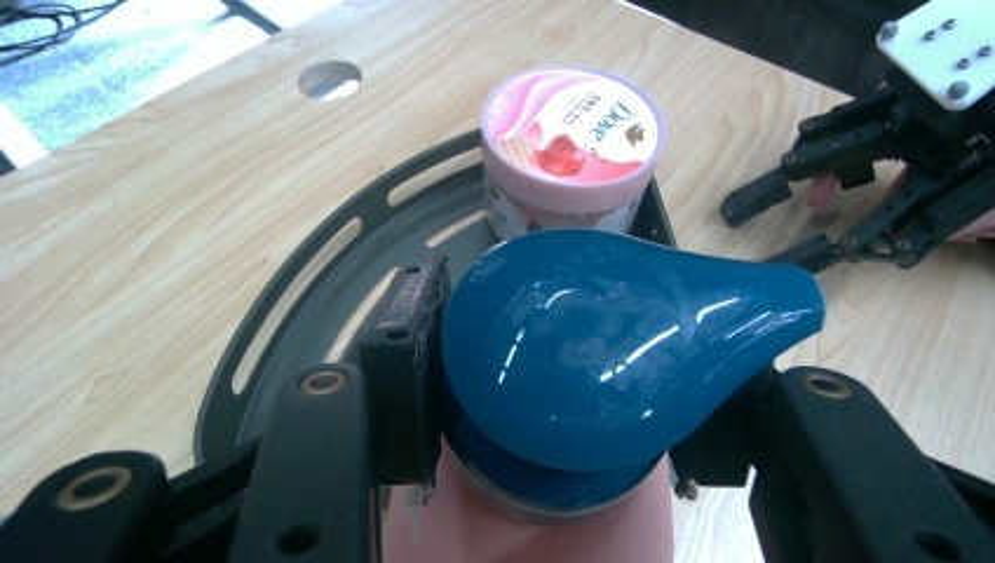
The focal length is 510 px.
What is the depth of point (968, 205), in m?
0.236
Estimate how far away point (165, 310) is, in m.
0.283
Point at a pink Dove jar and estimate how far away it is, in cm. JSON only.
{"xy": [571, 123], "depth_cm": 26.6}
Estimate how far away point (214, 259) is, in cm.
30.3
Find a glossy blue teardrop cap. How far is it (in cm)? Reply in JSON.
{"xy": [608, 329], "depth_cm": 7.2}
